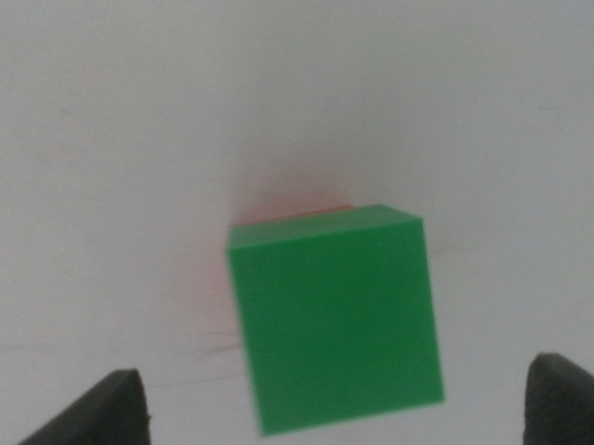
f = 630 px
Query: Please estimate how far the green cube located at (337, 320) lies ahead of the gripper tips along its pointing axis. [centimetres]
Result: about 3.6 cm
